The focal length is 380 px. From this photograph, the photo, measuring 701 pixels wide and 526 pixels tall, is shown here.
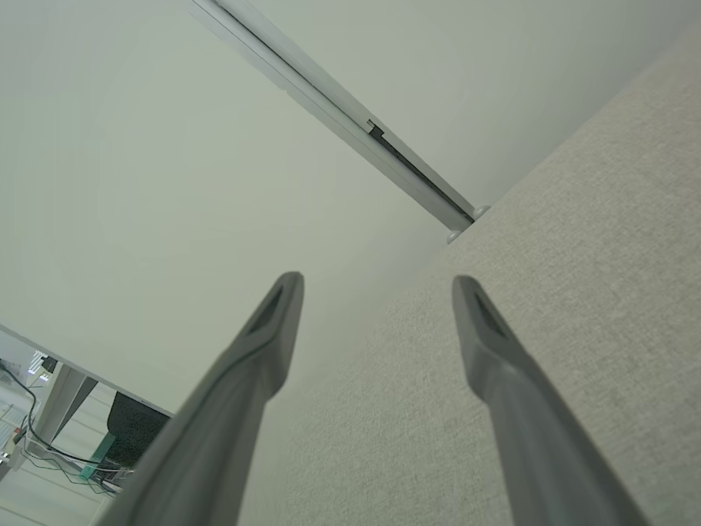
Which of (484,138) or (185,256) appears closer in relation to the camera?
(484,138)

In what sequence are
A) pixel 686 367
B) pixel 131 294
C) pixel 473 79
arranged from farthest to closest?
pixel 131 294 → pixel 473 79 → pixel 686 367

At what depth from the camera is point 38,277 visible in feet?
2.991

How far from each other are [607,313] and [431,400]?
0.137 m

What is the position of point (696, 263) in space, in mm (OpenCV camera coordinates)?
(176, 0, 172)

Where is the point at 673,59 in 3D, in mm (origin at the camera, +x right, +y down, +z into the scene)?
(276, -175, 289)

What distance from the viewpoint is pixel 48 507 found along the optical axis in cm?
238.0

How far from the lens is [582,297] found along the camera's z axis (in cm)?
21.9

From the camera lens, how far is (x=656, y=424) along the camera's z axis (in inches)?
5.87

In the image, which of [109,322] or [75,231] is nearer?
[75,231]

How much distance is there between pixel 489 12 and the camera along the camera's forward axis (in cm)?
52.4

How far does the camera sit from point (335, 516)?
290 millimetres

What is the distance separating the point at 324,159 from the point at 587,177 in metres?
0.469

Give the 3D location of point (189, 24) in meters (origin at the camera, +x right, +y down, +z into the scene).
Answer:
(-0.248, -0.369, 0.592)

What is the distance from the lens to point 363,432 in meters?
0.324

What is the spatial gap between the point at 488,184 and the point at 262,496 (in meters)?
0.583

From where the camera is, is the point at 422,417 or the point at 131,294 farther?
the point at 131,294

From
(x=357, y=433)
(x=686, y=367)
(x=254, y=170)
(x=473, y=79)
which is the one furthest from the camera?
(x=254, y=170)

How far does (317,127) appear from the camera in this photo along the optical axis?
0.647 meters

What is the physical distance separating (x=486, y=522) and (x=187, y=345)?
929 mm

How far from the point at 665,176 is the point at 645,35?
0.463 meters

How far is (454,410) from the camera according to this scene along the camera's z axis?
0.250 metres

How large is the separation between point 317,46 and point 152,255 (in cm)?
55.2
